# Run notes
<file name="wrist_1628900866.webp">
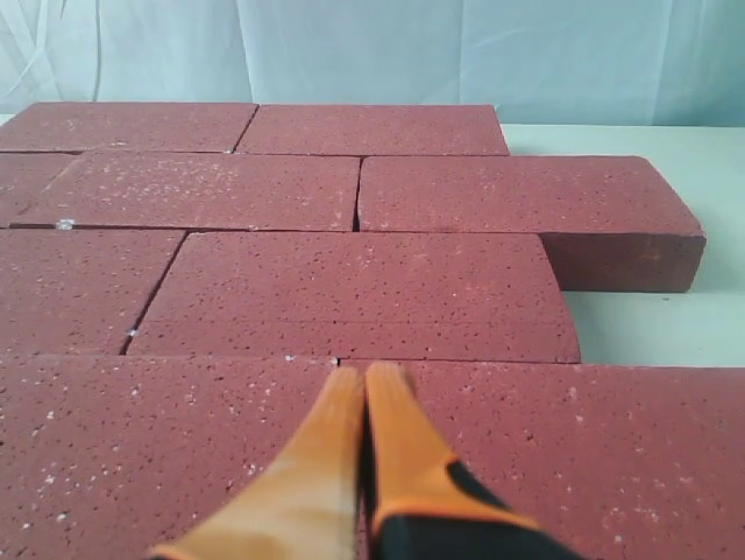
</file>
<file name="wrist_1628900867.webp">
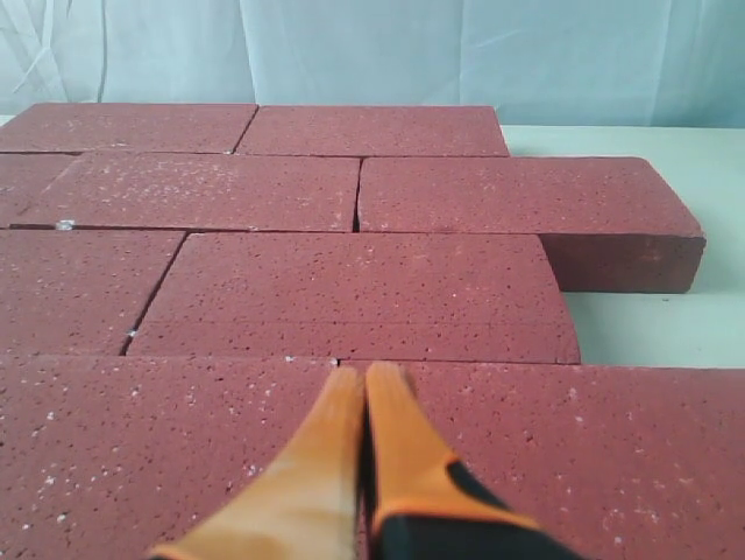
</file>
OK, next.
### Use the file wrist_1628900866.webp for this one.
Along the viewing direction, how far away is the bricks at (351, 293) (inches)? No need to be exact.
13

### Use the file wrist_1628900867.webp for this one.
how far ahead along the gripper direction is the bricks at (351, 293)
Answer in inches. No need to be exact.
8

